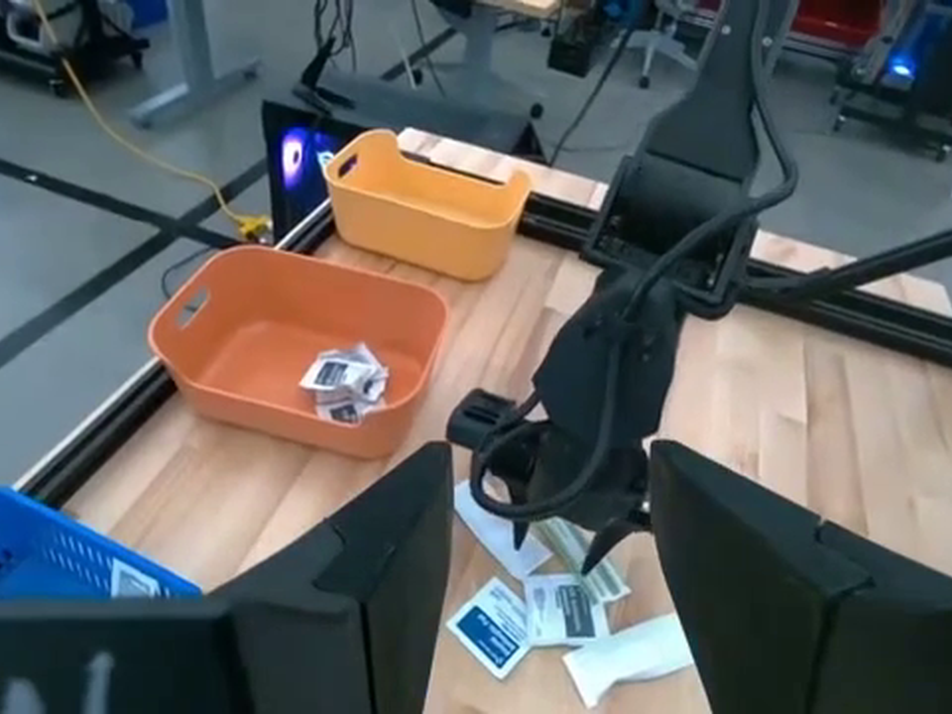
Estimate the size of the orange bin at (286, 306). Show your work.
Physical size ≈ 21.4 cm
Edge pixels: (159, 313), (427, 380)
Size in the image = √((427 − 159)² + (380 − 313)²) = 276 px
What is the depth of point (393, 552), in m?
0.067
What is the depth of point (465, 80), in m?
2.402
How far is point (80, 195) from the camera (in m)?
2.069
